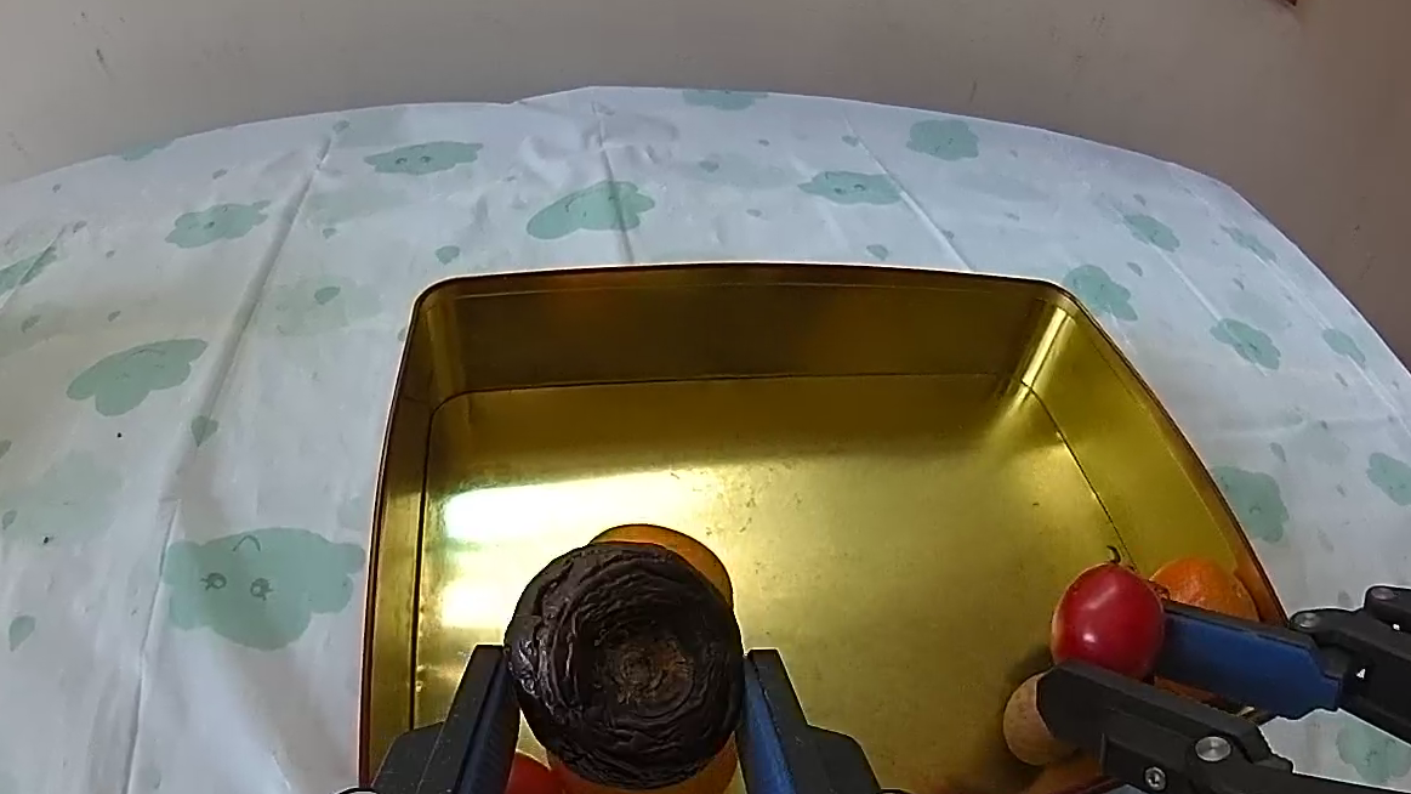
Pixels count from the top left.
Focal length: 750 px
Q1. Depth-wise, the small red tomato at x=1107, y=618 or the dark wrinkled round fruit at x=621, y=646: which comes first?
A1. the dark wrinkled round fruit

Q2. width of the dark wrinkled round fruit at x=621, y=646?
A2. 3.5 cm

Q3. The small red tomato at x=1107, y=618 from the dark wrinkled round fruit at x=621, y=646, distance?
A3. 11.1 cm

